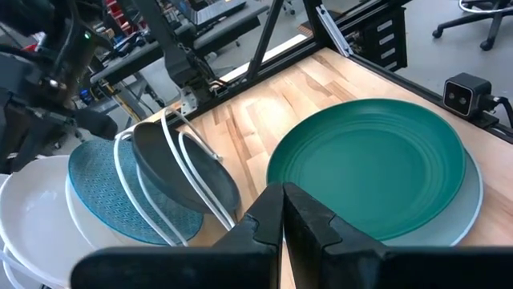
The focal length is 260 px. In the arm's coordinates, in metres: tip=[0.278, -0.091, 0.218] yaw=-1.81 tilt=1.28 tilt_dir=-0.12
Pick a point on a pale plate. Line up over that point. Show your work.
Pale plate: pixel (46, 244)
Spot straight below the gripper: below the image
Error right in the image ≈ -0.320 m
Error up in the image ≈ 0.098 m
Image right, in the arm's axes = (cos(yaw), sin(yaw)) = (cos(-1.81), sin(-1.81)) = (-0.237, -0.972)
Image up, in the arm's axes = (-sin(yaw), cos(yaw)) = (0.972, -0.237)
Move = error right × image right + error up × image up = -0.320 × (-0.237, -0.972) + 0.098 × (0.972, -0.237) = (0.171, 0.288) m
Goal = tip + move = (0.278, -0.091) + (0.171, 0.288) = (0.449, 0.197) m
Length of the move = √(0.171² + 0.288²) = 0.335 m
Lined up already (within 0.02 m)? 0.335 ≥ 0.02, so no
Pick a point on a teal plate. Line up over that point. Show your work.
Teal plate: pixel (371, 155)
Spot straight below the gripper: below the image
Error right in the image ≈ 0.084 m
Error up in the image ≈ 0.221 m
Image right, in the arm's axes = (cos(yaw), sin(yaw)) = (cos(-1.81), sin(-1.81)) = (-0.237, -0.972)
Image up, in the arm's axes = (-sin(yaw), cos(yaw)) = (0.972, -0.237)
Move = error right × image right + error up × image up = 0.084 × (-0.237, -0.972) + 0.221 × (0.972, -0.237) = (0.195, -0.134) m
Goal = tip + move = (0.278, -0.091) + (0.195, -0.134) = (0.473, -0.225) m
Length of the move = √(0.195² + (-0.134)²) = 0.237 m
Lined up already (within 0.02 m)? 0.237 ≥ 0.02, so no
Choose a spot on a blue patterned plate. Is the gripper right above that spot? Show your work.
Blue patterned plate: pixel (93, 175)
Spot straight below the gripper: below the image
Error right in the image ≈ -0.273 m
Error up in the image ≈ 0.175 m
Image right, in the arm's axes = (cos(yaw), sin(yaw)) = (cos(-1.81), sin(-1.81)) = (-0.237, -0.972)
Image up, in the arm's axes = (-sin(yaw), cos(yaw)) = (0.972, -0.237)
Move = error right × image right + error up × image up = -0.273 × (-0.237, -0.972) + 0.175 × (0.972, -0.237) = (0.235, 0.224) m
Goal = tip + move = (0.278, -0.091) + (0.235, 0.224) = (0.513, 0.133) m
Length of the move = √(0.235² + 0.224²) = 0.325 m
Lined up (within 0.02 m)? 0.325 ≥ 0.02, so no
